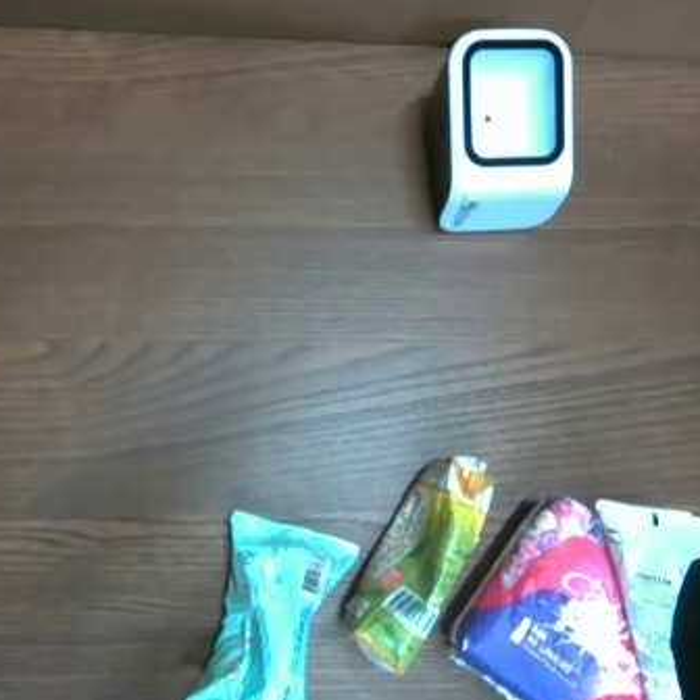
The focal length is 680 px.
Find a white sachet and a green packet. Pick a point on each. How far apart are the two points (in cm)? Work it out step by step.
White sachet: at (655, 605), depth ≈ 44.4 cm
Green packet: at (419, 592), depth ≈ 40.7 cm
Difference across the image ≈ 16.4 cm
Depth difference = 44.4 − 40.7 = 3.7 cm
Straight-line distance = √(difference across the image² + depth difference²) = √(16.4² + 3.7²) = 16.8 cm
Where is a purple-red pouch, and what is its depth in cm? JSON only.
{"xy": [542, 646], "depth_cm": 40.2}
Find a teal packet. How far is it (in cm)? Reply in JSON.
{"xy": [261, 648], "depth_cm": 41.3}
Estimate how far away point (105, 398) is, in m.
0.473
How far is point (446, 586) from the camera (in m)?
0.410
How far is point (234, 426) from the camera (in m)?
0.477
